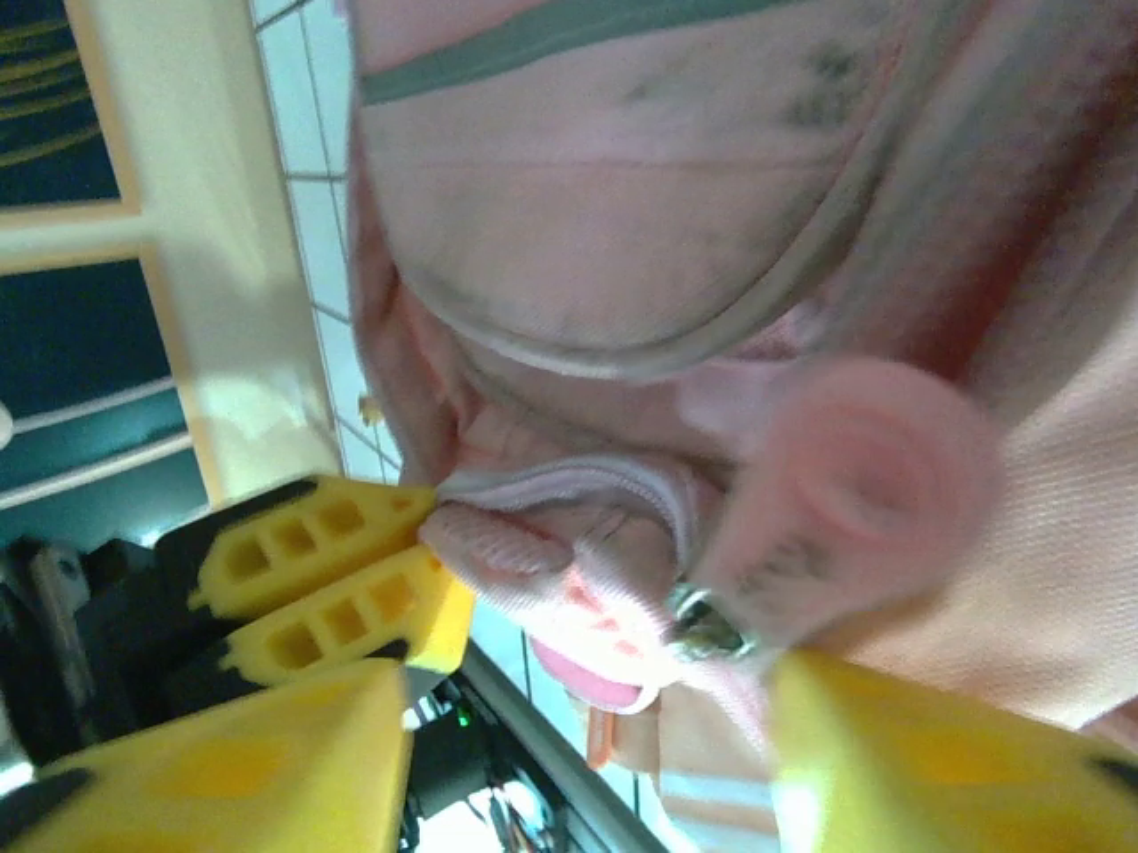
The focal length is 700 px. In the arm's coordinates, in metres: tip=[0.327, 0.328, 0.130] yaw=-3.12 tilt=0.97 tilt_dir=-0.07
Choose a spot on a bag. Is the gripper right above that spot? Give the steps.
Bag: pixel (717, 274)
Where the gripper would land: (733, 616)
Gap right in the image: about -0.029 m
Gap up in the image: about 0.045 m
Image right, in the arm's axes = (cos(yaw), sin(yaw)) = (cos(-3.12), sin(-3.12)) = (-1.000, -0.022)
Image up, in the arm's axes = (-sin(yaw), cos(yaw)) = (0.022, -1.000)
Move = gap right * image right + gap up * image up = -0.029 * (-1.000, -0.022) + 0.045 * (0.022, -1.000) = (0.030, -0.044) m
Goal = tip + move = (0.327, 0.328) + (0.030, -0.044) = (0.357, 0.284) m
Length of the move = sqrt(0.030^2 + (-0.044)^2) = 0.053 m
Lined up (within 0.02 m)? 0.053 >= 0.02, so no
